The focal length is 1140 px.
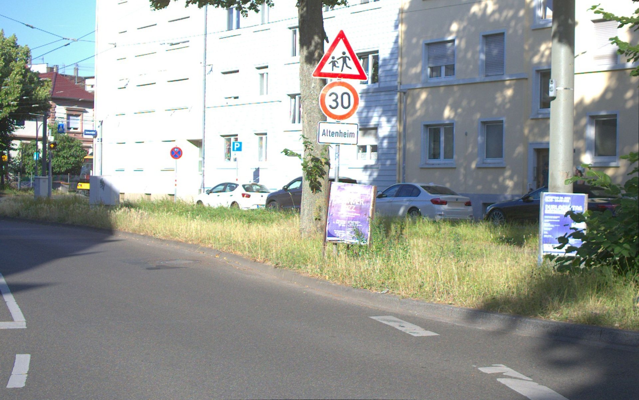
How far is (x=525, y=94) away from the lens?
37.6 meters

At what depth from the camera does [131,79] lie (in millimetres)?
61639

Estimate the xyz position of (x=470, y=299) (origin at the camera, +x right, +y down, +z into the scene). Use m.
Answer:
(1.60, 1.07, 11.86)

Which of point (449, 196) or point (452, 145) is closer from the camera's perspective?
point (449, 196)

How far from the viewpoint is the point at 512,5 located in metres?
38.2

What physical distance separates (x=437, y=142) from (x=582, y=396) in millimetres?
34069

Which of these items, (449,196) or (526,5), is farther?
(526,5)

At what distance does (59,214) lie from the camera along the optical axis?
1323 inches

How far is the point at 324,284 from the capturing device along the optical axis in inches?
582

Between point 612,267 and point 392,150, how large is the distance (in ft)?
101

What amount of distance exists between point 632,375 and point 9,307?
723 cm

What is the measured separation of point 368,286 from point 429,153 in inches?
1107

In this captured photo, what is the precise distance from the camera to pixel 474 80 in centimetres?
3961

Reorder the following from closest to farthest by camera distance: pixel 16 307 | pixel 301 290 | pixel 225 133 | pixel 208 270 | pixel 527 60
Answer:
pixel 16 307
pixel 301 290
pixel 208 270
pixel 527 60
pixel 225 133

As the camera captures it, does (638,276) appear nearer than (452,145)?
Yes

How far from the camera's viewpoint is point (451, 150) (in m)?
40.9

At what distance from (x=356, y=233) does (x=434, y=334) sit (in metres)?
3.65

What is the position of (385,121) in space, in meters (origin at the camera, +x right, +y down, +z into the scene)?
(2.60, -2.83, 43.72)

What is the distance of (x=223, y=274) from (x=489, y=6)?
24560 mm

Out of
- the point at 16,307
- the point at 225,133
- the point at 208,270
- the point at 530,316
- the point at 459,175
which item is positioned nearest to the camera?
the point at 530,316

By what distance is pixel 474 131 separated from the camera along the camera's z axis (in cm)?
3962

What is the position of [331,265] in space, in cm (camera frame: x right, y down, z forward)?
(20, 94, 1553)

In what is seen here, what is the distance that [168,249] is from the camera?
21801mm
